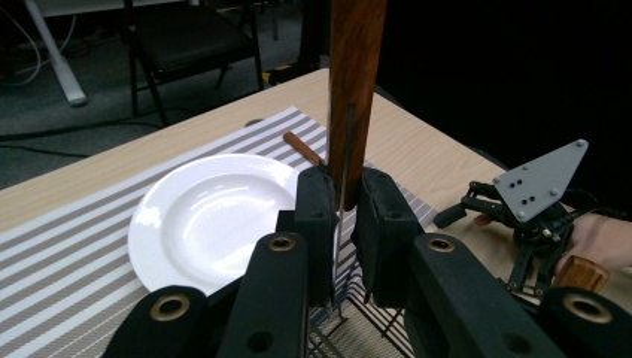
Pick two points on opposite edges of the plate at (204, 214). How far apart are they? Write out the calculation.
Physical span ≈ 19.6 cm
Opposite edges: (150, 290), (256, 155)
Apparent span = √((256 - 150)² + (290 - 155)²) = 172 px
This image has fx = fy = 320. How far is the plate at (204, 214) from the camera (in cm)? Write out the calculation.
Depth = focal length · physical span / apparent span = 320 · 19.6 / 172 = 36.5 cm
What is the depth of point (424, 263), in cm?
6.7
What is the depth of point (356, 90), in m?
0.08
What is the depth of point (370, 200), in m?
0.09
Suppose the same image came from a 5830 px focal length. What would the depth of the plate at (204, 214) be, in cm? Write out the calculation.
Depth = focal length · physical span / apparent span = 5830 · 19.6 / 172 = 664.3 cm
